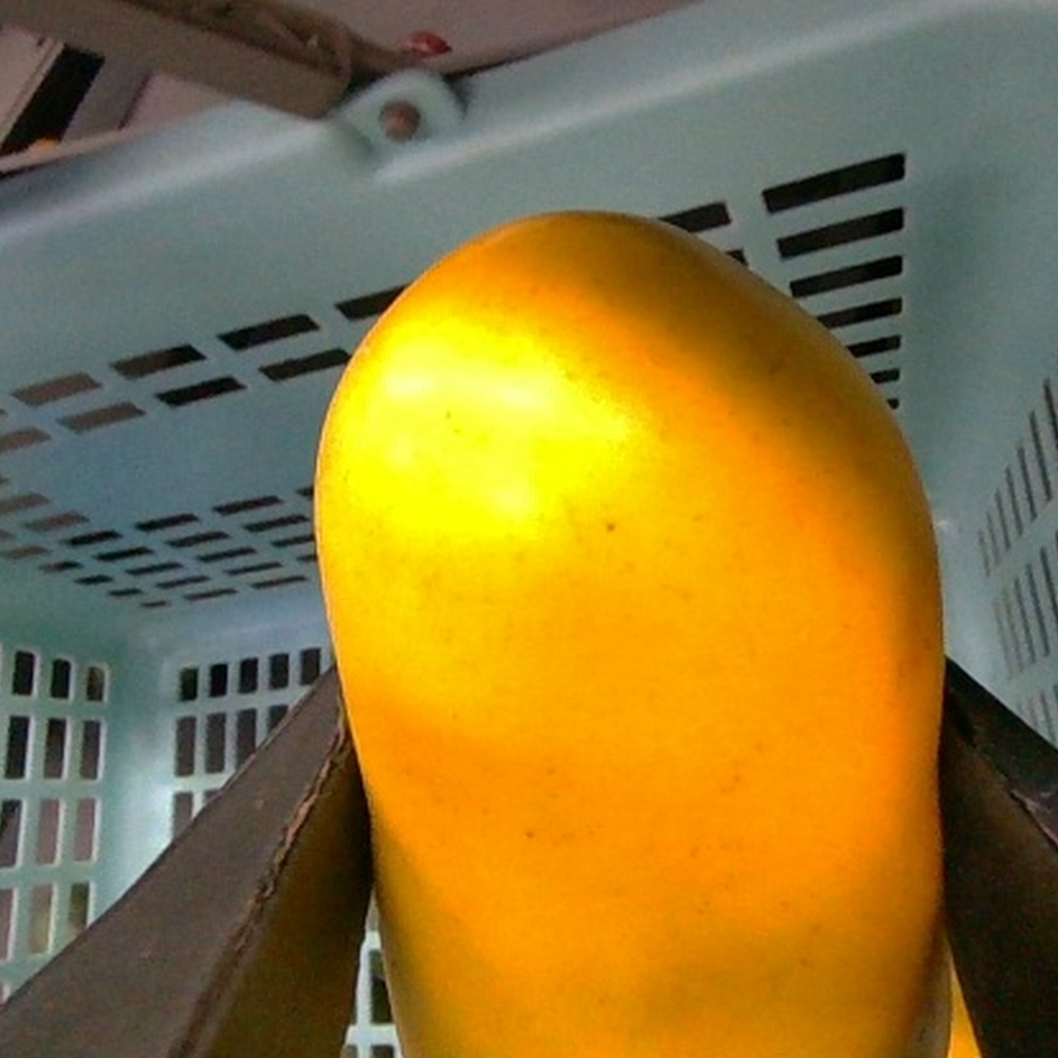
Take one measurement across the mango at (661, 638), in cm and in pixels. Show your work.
Physical size ≈ 4.6 cm
Edges: (336, 647), (941, 632)
Size in the image = √((941 − 336)² + (647 − 632)²) = 605 px
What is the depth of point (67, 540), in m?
0.303
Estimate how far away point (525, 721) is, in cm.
7.0
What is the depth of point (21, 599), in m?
0.331
